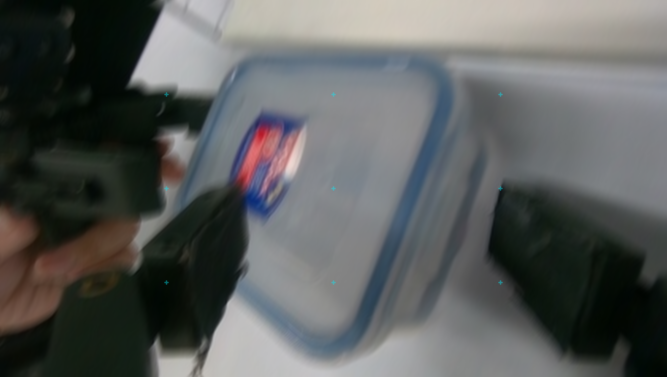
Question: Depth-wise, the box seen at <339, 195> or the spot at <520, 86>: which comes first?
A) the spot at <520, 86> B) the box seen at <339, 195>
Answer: B) the box seen at <339, 195>

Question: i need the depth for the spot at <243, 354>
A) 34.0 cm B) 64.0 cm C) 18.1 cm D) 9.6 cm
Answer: C) 18.1 cm

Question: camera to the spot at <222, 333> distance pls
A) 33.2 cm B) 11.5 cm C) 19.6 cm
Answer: C) 19.6 cm

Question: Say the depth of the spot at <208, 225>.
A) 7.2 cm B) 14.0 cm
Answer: A) 7.2 cm

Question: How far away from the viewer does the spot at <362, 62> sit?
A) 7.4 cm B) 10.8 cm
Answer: B) 10.8 cm

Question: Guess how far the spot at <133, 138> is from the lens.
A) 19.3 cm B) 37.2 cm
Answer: A) 19.3 cm

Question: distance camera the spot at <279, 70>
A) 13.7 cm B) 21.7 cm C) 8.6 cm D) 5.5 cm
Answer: A) 13.7 cm

